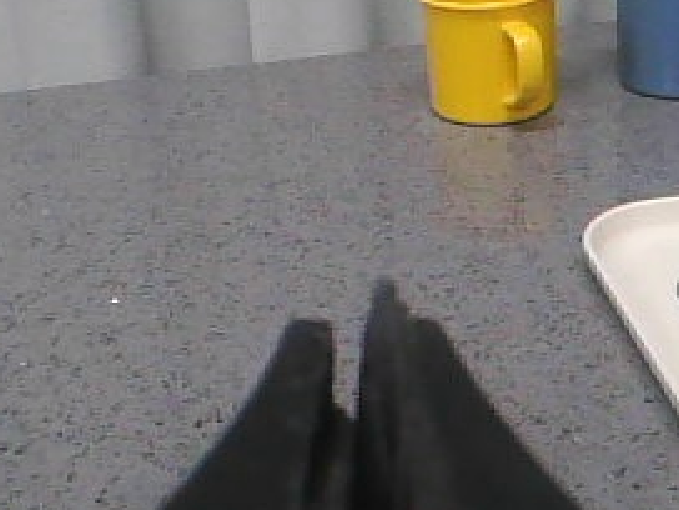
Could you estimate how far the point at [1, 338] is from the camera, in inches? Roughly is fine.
About 19 in

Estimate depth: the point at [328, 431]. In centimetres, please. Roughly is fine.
About 10 cm

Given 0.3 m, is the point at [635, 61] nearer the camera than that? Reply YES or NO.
NO

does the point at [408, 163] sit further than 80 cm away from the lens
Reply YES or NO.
NO

